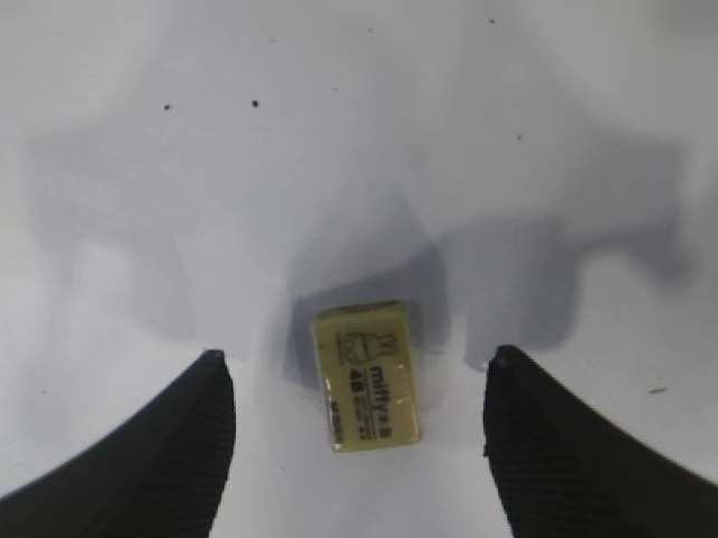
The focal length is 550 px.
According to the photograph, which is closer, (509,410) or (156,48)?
(509,410)

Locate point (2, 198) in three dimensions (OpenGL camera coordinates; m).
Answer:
(-0.086, 0.017, -0.134)

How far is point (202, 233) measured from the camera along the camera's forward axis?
0.133m

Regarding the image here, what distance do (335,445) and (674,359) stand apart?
0.083m

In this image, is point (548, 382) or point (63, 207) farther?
point (63, 207)

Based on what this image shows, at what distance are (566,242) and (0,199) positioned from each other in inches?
5.34

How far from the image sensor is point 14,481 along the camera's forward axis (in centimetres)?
15.1

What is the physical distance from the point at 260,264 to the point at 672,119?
9.9cm

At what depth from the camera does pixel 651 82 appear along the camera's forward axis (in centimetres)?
12.0

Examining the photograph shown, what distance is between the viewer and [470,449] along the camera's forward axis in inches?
5.57

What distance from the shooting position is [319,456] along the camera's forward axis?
144 mm

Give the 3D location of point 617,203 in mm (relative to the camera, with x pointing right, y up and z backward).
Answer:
(59, 15, -126)

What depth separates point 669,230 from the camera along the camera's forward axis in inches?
4.98

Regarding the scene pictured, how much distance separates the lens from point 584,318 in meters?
0.132

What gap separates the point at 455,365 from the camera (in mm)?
137

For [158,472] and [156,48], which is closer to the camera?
[158,472]

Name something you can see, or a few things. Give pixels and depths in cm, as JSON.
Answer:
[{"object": "eraser", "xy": [369, 374], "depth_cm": 12.5}, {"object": "table", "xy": [359, 135], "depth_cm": 12.6}]

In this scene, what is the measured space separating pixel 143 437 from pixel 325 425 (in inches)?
2.54
